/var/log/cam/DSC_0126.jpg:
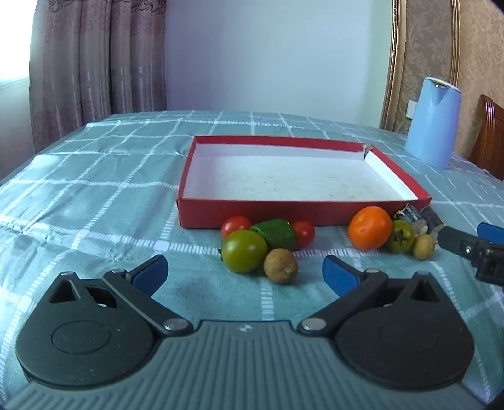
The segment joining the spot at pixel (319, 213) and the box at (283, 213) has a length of 3.7 centimetres.
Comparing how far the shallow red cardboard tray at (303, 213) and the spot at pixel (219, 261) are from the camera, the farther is the shallow red cardboard tray at (303, 213).
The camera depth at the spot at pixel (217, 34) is 102.8 centimetres.
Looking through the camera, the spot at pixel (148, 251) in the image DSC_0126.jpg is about 19.0 centimetres away.
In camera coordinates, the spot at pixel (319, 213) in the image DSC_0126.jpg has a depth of 22.4 centimetres.
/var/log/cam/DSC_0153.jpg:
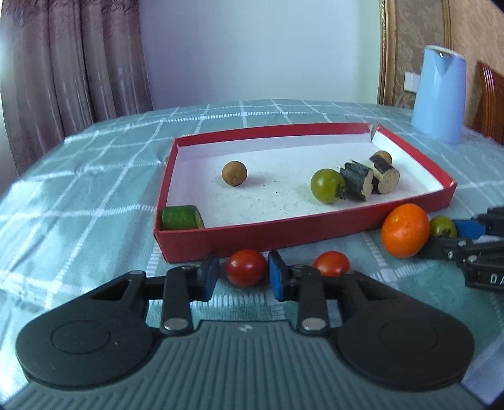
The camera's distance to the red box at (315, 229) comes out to 17.3 centimetres.
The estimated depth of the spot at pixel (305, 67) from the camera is 97.5 centimetres.
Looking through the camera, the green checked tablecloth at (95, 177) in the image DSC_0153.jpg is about 29.3 centimetres away.
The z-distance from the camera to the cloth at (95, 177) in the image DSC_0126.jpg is 29.7 centimetres.
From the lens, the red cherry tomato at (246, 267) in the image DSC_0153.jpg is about 13.9 centimetres away.
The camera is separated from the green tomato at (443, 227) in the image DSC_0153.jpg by 14.3 centimetres.
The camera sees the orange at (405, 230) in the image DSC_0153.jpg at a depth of 14.1 centimetres.
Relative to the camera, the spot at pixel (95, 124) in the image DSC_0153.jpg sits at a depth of 57.8 centimetres.
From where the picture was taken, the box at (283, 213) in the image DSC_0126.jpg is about 21.8 centimetres away.
